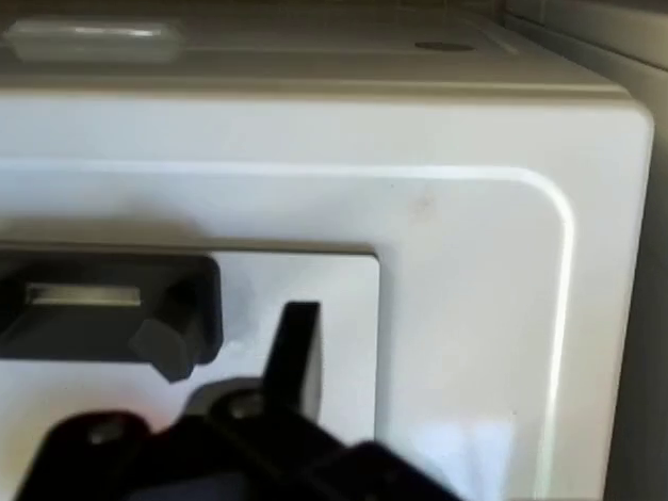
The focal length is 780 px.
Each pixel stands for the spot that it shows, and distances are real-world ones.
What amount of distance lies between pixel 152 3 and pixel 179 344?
0.991 m

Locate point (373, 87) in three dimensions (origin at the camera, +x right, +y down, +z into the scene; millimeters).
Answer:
(22, -88, 420)

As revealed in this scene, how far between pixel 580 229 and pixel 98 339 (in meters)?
0.268

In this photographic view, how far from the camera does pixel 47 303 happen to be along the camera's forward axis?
42.9cm

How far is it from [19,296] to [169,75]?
145 millimetres

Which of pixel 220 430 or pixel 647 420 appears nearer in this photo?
pixel 220 430

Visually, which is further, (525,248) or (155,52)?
(155,52)

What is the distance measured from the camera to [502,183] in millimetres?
410

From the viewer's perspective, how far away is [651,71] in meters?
0.577

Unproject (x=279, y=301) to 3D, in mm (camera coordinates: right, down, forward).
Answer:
(-30, 28, 435)

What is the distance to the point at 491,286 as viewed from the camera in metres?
0.429

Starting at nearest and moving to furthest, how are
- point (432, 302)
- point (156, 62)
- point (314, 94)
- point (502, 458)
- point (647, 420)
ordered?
point (314, 94), point (432, 302), point (502, 458), point (156, 62), point (647, 420)

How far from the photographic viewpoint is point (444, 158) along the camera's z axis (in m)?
0.407

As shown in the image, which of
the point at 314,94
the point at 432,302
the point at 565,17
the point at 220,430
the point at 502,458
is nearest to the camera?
the point at 220,430

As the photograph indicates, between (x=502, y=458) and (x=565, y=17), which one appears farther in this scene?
(x=565, y=17)

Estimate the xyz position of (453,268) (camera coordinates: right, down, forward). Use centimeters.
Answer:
(6.6, 1.0, 42.7)

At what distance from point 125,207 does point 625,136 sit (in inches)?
10.50

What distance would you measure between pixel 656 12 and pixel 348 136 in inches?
13.19

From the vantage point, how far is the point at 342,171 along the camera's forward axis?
16.26 inches

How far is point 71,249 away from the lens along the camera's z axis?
0.430 m

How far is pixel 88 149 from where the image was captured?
418 mm

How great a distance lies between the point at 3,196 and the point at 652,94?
1.454 feet

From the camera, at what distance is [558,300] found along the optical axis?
430mm
